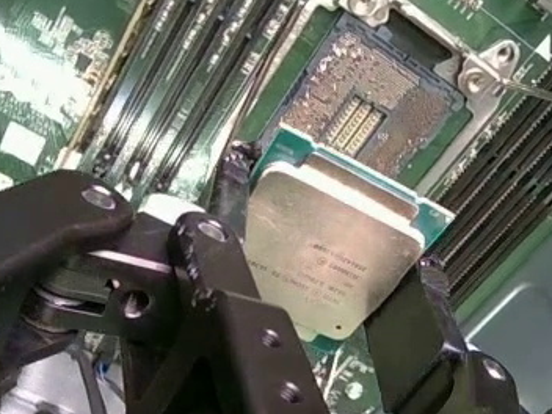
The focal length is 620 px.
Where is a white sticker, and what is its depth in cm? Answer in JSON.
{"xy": [24, 145], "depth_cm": 21.8}
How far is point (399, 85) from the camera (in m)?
0.21
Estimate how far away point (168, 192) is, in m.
0.23
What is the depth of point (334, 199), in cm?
13.7
